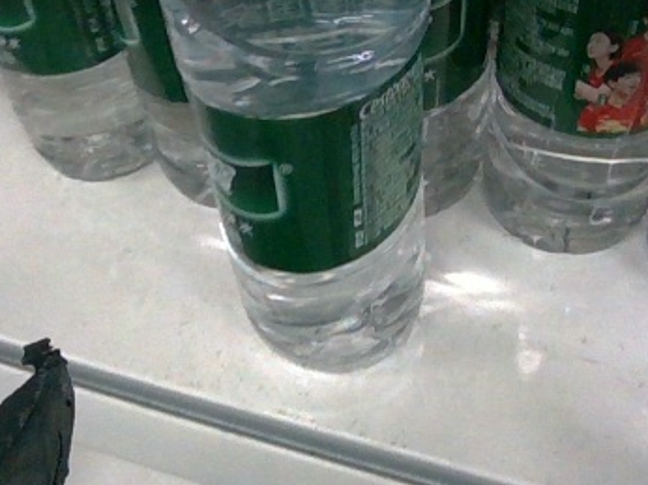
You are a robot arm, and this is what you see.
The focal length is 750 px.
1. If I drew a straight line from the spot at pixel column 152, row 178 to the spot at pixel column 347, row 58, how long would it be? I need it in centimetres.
~18.7 cm
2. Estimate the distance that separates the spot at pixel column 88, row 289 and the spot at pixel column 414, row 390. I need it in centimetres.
~13.0 cm
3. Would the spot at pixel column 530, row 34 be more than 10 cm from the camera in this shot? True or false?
true
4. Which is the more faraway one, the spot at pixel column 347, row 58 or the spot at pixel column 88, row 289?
the spot at pixel column 88, row 289
